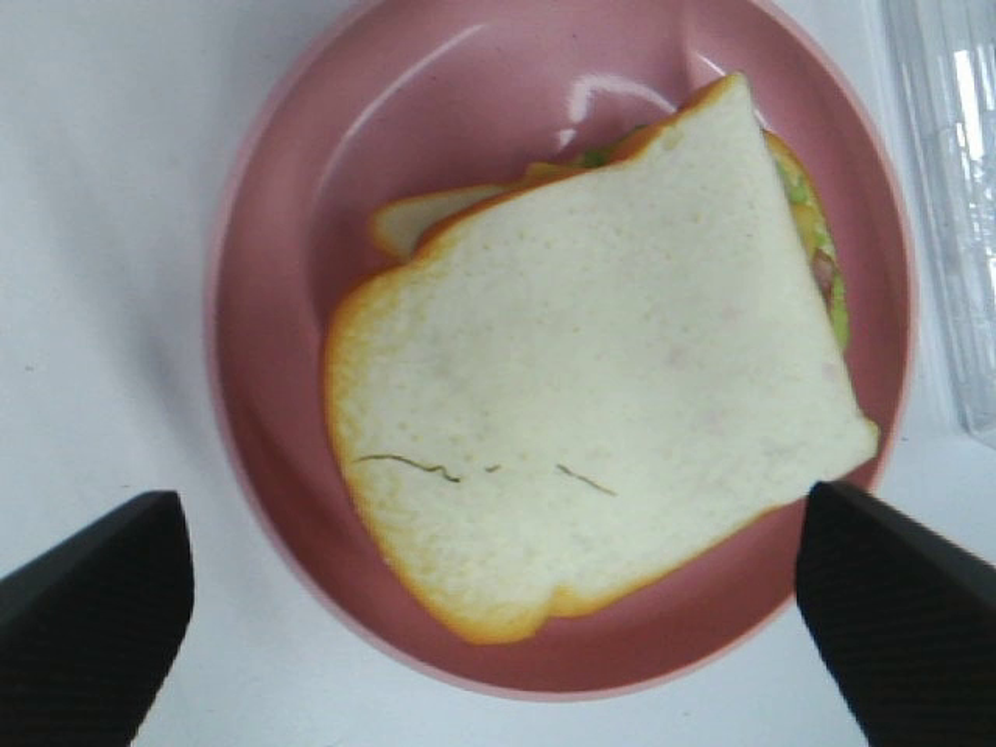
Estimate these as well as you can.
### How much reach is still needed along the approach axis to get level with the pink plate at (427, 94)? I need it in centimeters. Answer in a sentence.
For the fingertips to be even with the pink plate at (427, 94), the arm must advance 12.1 cm.

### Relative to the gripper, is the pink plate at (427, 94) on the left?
yes

